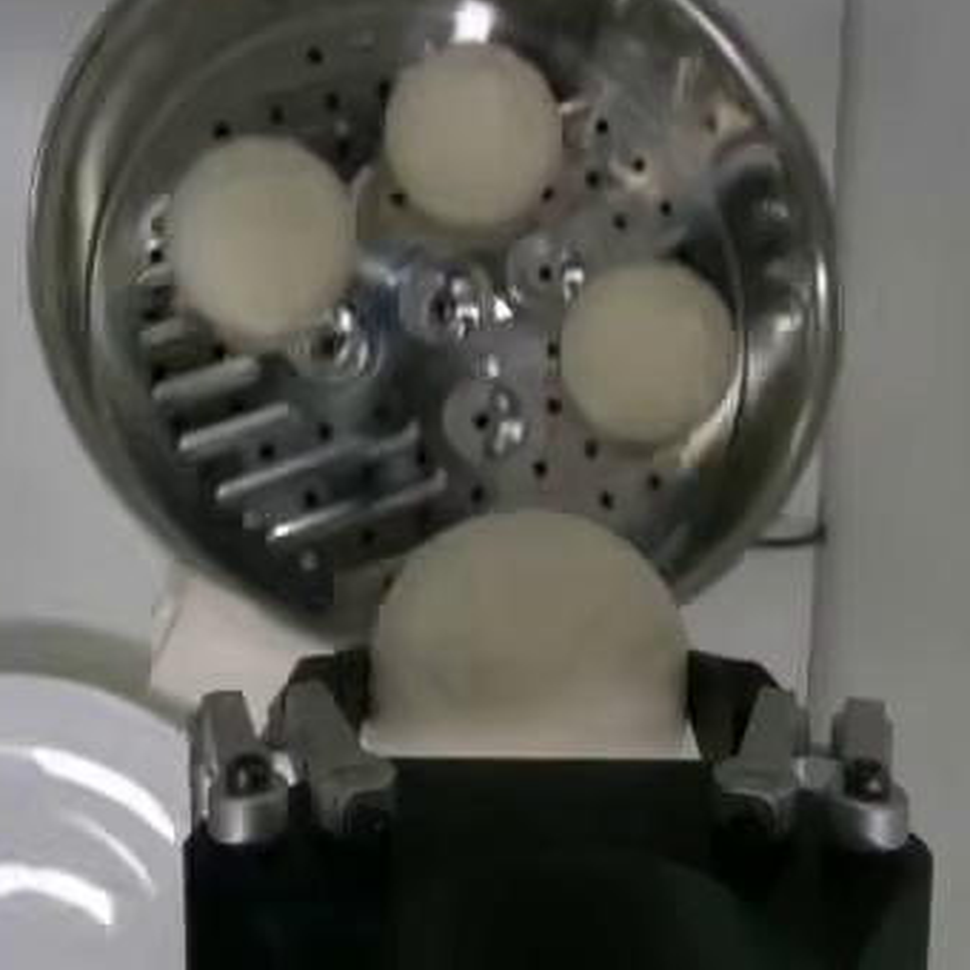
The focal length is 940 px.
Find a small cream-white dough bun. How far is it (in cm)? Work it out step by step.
Position in the image: (475, 106)
Endpoints: (473, 44), (473, 229)
Size in the image = 229 - 44 = 185 px
Physical size ≈ 7.4 cm
Distance = focal length · physical size / size in the image = 940 · 7.4 / 185 = 37.6 cm
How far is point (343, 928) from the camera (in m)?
0.128
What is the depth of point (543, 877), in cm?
13.6
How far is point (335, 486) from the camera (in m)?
0.383
